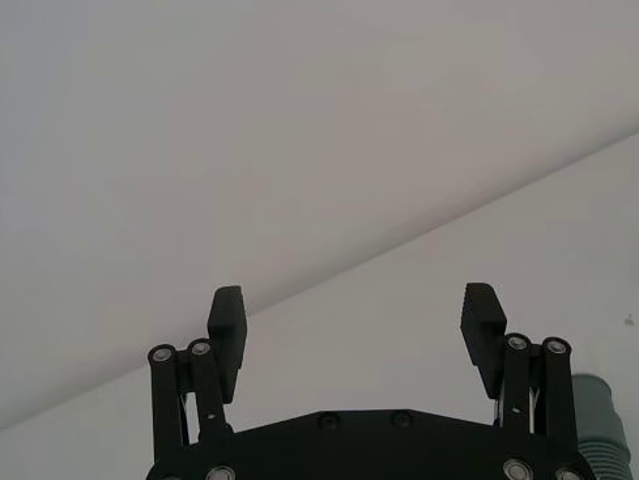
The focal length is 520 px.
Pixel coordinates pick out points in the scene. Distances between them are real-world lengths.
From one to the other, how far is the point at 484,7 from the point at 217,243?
0.268 meters

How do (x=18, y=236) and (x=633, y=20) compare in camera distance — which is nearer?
(x=18, y=236)

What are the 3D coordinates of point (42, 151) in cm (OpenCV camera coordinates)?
(-16.9, -5.4, 31.8)

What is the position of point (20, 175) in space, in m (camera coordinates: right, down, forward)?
(-0.183, -0.039, 0.319)

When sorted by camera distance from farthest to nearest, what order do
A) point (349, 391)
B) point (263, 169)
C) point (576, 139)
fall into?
1. point (576, 139)
2. point (263, 169)
3. point (349, 391)

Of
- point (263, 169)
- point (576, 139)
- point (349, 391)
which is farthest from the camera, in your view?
point (576, 139)

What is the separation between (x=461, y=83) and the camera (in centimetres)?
40.4

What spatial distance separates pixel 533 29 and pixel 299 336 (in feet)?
0.996

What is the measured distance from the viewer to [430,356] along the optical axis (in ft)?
1.009

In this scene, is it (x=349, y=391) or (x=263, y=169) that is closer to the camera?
(x=349, y=391)

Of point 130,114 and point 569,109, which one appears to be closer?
point 130,114

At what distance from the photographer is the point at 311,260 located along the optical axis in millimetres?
426

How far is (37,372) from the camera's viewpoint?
375 millimetres

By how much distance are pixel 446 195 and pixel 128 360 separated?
0.964 feet

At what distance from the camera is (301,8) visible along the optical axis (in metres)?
0.337

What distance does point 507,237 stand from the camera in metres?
0.391

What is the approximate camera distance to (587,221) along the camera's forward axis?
382 mm

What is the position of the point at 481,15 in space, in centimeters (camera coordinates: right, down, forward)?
(12.3, -17.0, 38.5)

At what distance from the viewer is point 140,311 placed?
0.387 meters

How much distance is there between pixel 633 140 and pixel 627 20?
0.354 feet

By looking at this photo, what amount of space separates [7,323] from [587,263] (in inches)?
15.66

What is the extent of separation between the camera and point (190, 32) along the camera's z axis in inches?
12.60

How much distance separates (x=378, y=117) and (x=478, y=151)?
0.105m
